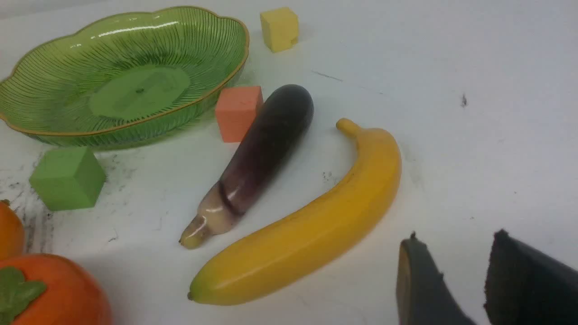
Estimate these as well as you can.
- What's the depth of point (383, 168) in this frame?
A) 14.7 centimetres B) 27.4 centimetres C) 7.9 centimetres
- B)
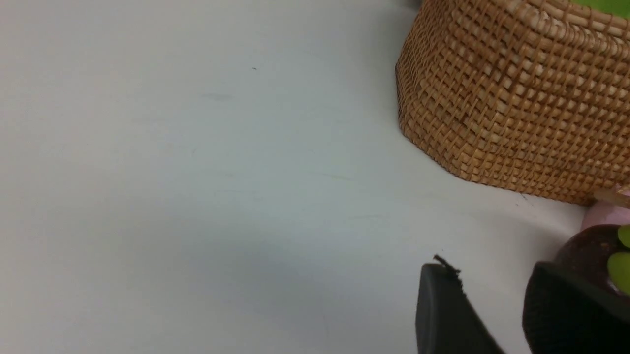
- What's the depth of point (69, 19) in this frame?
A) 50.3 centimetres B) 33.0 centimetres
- B)
